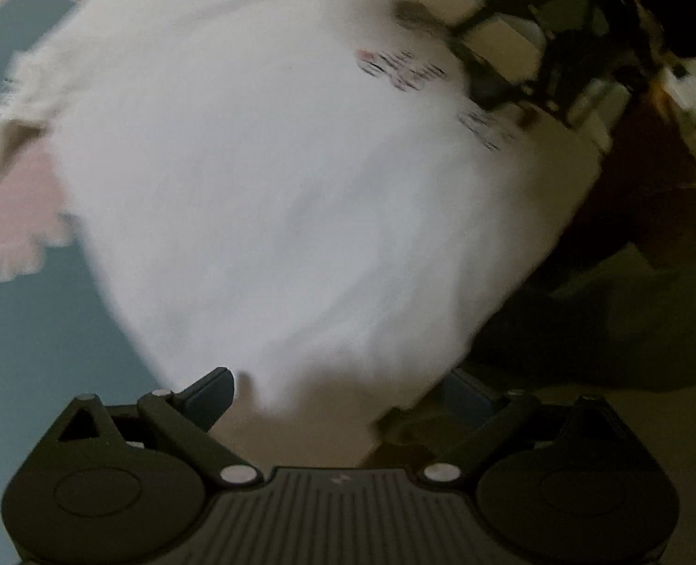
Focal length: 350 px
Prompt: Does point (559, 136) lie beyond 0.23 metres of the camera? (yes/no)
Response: yes

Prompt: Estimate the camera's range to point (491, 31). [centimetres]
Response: 32.0 centimetres

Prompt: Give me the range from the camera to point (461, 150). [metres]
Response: 0.266 metres

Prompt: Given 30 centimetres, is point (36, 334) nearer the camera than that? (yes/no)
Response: yes

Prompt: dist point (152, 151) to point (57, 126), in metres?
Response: 0.120 metres

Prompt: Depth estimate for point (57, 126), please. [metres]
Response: 0.203 metres

